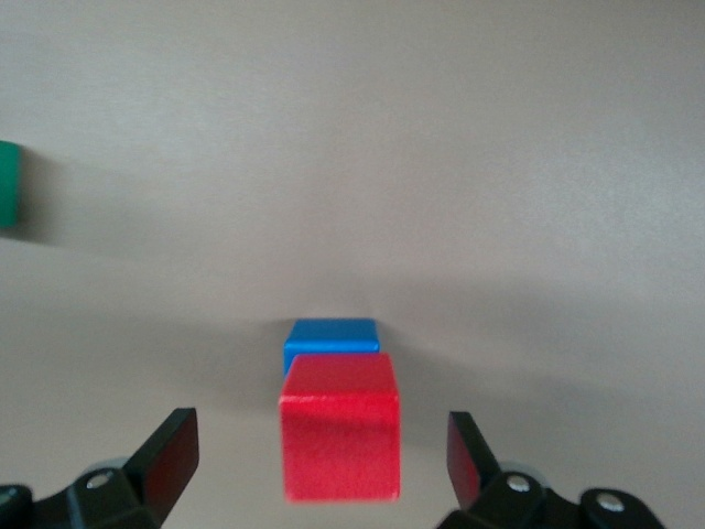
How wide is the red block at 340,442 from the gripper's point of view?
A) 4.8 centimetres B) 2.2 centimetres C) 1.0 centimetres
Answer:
A)
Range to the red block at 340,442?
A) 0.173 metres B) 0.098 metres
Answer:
A)
